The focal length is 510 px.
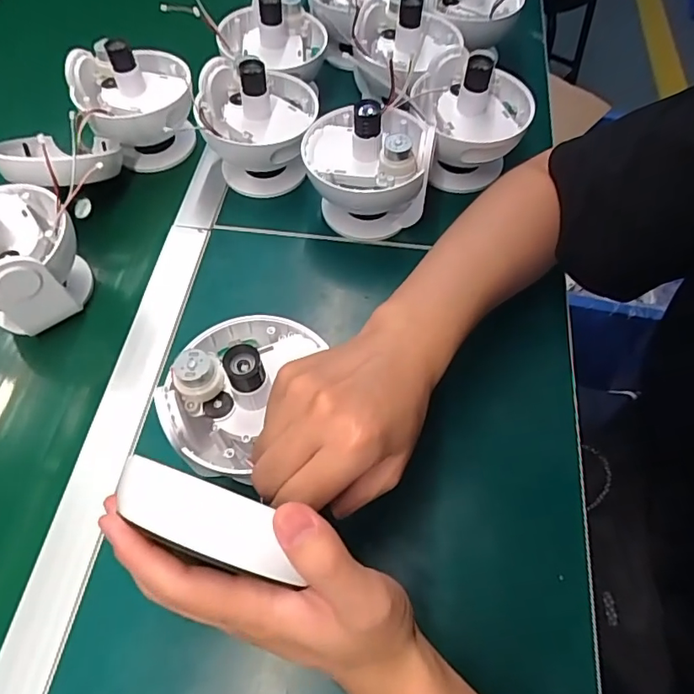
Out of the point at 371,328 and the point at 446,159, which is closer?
the point at 371,328

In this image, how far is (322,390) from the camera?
0.267m

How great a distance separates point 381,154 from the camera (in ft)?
1.456

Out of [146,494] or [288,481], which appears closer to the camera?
[146,494]

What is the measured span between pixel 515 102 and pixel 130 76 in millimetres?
387

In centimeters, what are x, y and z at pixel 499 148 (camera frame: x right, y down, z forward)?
(14.1, -18.5, 47.8)

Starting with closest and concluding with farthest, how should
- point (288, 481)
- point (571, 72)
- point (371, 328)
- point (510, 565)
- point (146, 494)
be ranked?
1. point (146, 494)
2. point (288, 481)
3. point (371, 328)
4. point (510, 565)
5. point (571, 72)

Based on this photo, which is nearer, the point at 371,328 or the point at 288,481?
the point at 288,481

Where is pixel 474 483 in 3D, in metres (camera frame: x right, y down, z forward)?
(0.095, 0.102, 0.383)

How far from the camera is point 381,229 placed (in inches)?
19.87

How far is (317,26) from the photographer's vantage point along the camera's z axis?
56.7 centimetres

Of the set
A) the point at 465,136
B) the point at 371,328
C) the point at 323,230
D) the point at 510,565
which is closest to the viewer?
the point at 371,328

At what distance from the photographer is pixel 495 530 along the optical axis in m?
0.373

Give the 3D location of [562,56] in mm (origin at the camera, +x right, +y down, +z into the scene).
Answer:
(610, -822, 1457)

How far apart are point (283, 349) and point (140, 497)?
0.546 ft

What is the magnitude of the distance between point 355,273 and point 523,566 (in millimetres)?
285

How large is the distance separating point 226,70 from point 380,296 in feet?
0.878

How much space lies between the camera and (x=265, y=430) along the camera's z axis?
28.4cm

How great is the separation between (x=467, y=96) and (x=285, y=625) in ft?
1.533

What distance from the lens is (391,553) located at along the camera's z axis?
370mm

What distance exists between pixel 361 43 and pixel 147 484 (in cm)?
51.7

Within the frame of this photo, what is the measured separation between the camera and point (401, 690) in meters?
0.254

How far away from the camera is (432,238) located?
19.78 inches
